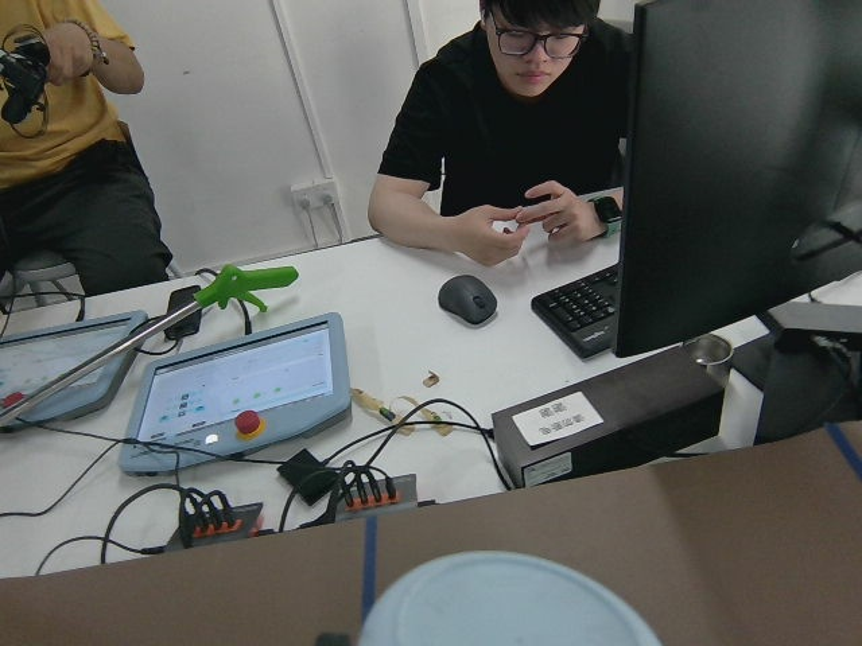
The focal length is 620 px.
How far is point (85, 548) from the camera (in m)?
0.706
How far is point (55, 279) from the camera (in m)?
1.397
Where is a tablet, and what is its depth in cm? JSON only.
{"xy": [232, 397], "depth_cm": 82.6}
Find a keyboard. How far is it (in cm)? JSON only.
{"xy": [579, 310], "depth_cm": 85.3}
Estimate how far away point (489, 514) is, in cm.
52.2
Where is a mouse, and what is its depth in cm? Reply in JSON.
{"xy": [465, 296], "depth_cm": 90.7}
